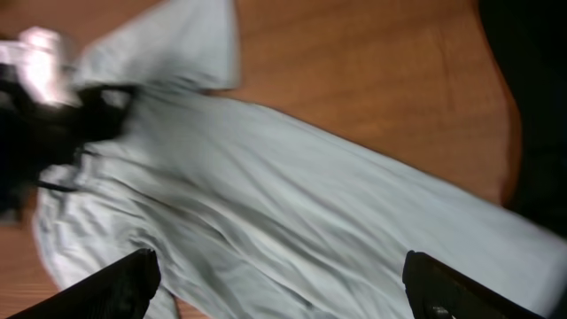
[request] Depth of pixel (314, 176) from the viewer?
[reply] 33.0 centimetres
[request] I'm trying to figure out if pixel (420, 52) or pixel (159, 256) is closer to the camera. Which?
[reply] Pixel (420, 52)
[request] Find out if pixel (346, 109) is farther than 79 centimetres from the camera
[reply] No
[request] Estimate the real-world distance between pixel (314, 176) and pixel (420, 52).
[reply] 17.4 centimetres
